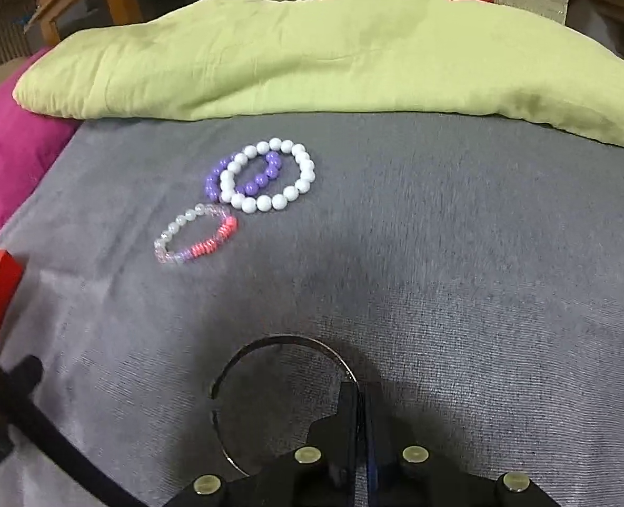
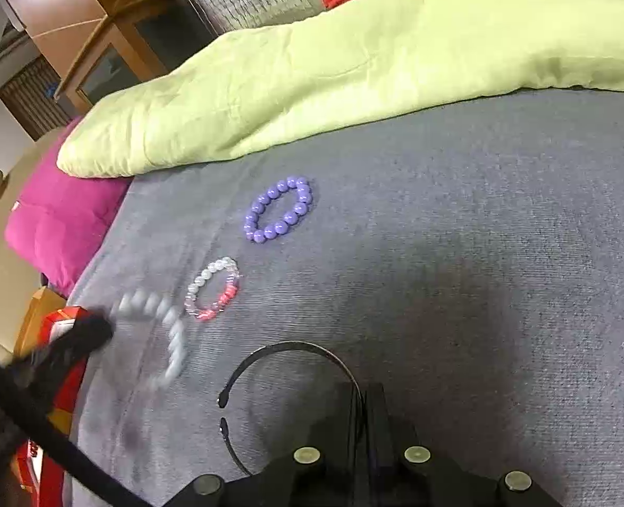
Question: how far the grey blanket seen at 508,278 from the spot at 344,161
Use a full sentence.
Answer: A string stretched from the grey blanket seen at 508,278 to the spot at 344,161 would measure 6.4 in.

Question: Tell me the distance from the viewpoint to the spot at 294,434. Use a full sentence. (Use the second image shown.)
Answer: The distance between the lens and the spot at 294,434 is 5.1 in.

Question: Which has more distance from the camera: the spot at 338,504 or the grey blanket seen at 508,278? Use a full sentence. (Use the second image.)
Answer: Of the pair the grey blanket seen at 508,278 and the spot at 338,504, the one farther out is the grey blanket seen at 508,278.

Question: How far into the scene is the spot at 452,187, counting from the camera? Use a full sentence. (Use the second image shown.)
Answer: Looking through the camera, the spot at 452,187 is about 7.0 in away.

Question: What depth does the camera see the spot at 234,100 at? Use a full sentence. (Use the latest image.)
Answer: The photo places the spot at 234,100 at a depth of 12.5 in.

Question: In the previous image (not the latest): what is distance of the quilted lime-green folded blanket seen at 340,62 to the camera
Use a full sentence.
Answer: The quilted lime-green folded blanket seen at 340,62 appears at a camera distance of 10.8 in.

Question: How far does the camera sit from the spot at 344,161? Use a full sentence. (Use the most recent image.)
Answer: The spot at 344,161 appears at a camera distance of 9.8 in.

